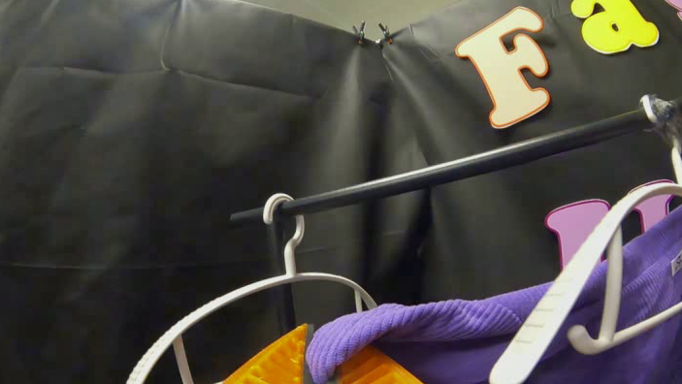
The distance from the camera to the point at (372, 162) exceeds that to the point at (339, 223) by 0.123 meters.
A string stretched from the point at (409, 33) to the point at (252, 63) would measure 0.610 meters.
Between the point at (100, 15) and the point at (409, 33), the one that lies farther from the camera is the point at (409, 33).
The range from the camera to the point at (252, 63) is 0.602 meters.
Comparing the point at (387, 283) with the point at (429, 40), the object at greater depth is the point at (429, 40).
